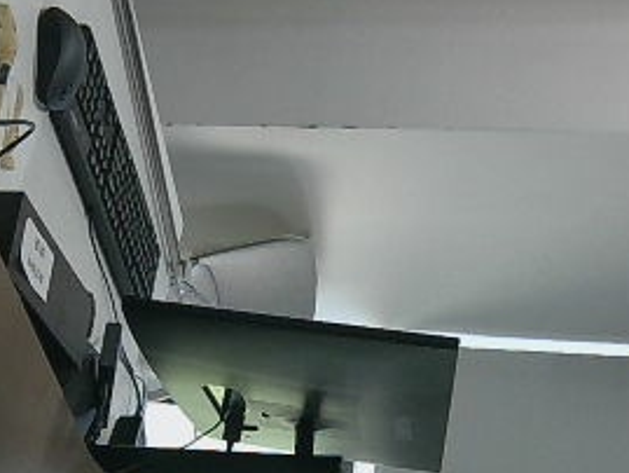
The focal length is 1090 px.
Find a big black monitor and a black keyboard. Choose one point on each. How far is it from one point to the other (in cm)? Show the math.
Big black monitor: at (326, 394), depth ≈ 114.2 cm
Black keyboard: at (87, 129), depth ≈ 125.4 cm
Difference across the image ≈ 40.0 cm
Depth difference = 125.4 - 114.2 = 11.2 cm
Straight-line distance = √(difference across the image² + depth difference²) = √(40.0² + 11.2²) = 41.5 cm
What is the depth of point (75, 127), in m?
1.220
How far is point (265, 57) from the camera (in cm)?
247.5
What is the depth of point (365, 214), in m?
2.568
